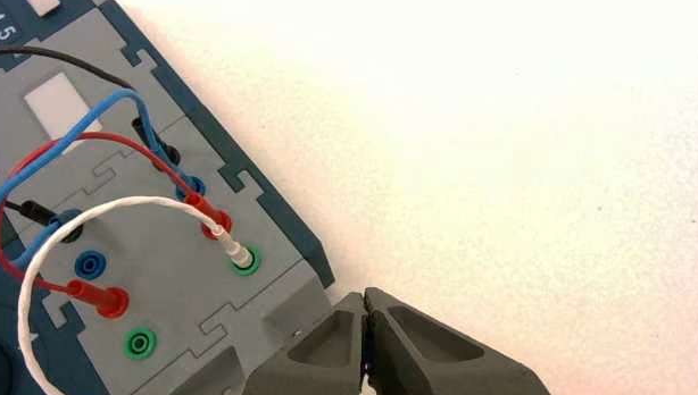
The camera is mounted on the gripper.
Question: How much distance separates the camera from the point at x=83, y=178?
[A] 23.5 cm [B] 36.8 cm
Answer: [A]

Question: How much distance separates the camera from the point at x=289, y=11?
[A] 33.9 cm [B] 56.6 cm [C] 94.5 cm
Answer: [A]

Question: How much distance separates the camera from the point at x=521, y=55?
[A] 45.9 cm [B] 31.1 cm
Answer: [B]

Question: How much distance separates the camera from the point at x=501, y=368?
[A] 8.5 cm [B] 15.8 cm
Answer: [A]

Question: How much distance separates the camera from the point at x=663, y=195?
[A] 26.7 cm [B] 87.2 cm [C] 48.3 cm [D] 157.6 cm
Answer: [A]

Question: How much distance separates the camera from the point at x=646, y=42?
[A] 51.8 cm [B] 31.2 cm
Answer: [B]

